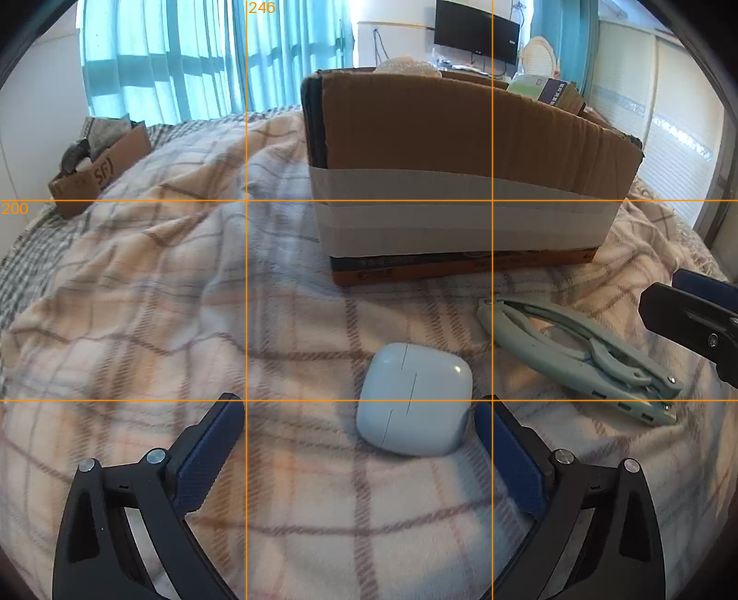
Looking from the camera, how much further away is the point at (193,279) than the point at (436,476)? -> 7.5 cm
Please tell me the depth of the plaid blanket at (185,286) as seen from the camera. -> 16.7 cm
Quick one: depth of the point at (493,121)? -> 8.9 cm
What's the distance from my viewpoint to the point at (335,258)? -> 14.6 cm
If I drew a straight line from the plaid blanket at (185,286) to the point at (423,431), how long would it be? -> 17.0 cm
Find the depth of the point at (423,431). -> 10.7 cm
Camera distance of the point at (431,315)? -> 14.9 cm
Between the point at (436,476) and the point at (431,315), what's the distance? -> 8.3 cm
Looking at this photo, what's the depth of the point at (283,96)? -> 166.6 cm
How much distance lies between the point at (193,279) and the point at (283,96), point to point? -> 230.3 cm
